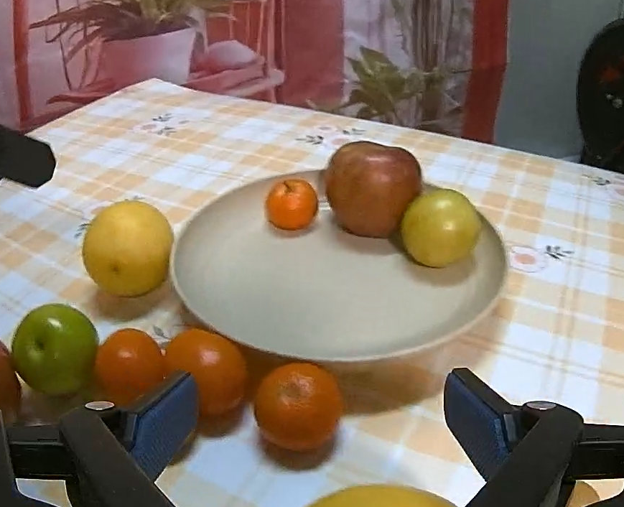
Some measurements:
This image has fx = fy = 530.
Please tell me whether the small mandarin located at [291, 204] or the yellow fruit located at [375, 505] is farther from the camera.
the small mandarin
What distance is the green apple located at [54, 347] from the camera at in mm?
approximately 226 millimetres
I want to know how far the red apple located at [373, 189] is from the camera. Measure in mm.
approximately 327 millimetres
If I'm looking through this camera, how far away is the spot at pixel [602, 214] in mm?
approximately 382 millimetres
